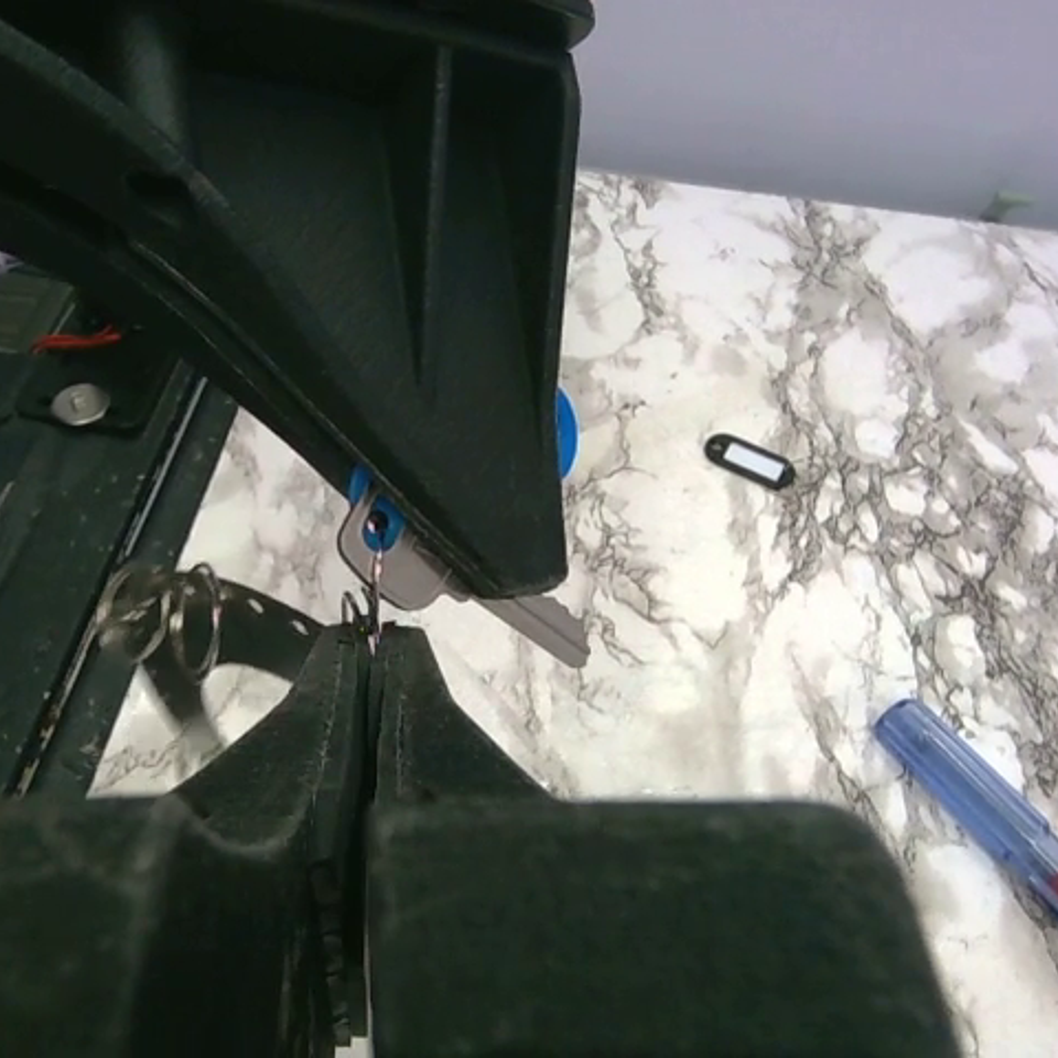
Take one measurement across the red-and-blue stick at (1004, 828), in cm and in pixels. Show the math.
Physical span ≈ 2.4 cm
Edge pixels: (984, 850), (1029, 804)
Span in pixels = √((1029 − 984)² + (850 − 804)²) = 64 px
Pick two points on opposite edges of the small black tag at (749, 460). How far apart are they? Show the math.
Physical span ≈ 5.0 cm
Edge pixels: (706, 441), (794, 481)
Span in pixels = √((794 − 706)² + (481 − 441)²) = 97 px
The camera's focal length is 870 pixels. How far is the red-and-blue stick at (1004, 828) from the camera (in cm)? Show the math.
Depth = focal length × physical span / span in pixels = 870 × 2.4 / 64 = 32.6 cm
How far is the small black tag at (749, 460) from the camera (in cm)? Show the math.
Depth = focal length × physical span / span in pixels = 870 × 5.0 / 97 = 44.8 cm
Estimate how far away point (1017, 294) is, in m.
0.572
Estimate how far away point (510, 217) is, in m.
0.134
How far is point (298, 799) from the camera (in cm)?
7.6
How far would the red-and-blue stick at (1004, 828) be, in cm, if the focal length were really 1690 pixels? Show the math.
Depth = focal length × physical span / span in pixels = 1690 × 2.4 / 64 = 63.4 cm
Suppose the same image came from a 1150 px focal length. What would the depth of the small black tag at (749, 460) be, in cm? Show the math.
Depth = focal length × physical span / span in pixels = 1150 × 5.0 / 97 = 59.3 cm
